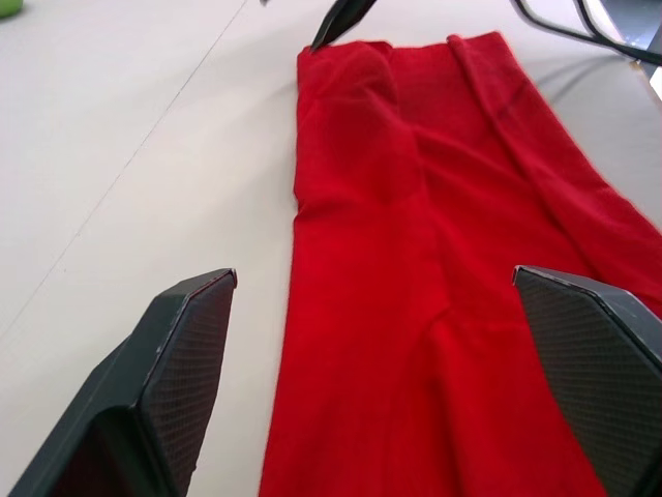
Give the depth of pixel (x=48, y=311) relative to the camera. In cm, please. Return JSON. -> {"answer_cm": 24.4}
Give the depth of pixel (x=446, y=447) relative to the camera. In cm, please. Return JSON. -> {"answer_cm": 15.8}
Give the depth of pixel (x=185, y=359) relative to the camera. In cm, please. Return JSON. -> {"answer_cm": 6.8}
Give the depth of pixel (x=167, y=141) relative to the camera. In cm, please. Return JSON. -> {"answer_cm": 35.2}
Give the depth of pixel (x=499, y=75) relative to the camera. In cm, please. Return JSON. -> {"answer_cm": 35.1}
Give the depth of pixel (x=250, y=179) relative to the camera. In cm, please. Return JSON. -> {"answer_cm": 30.1}
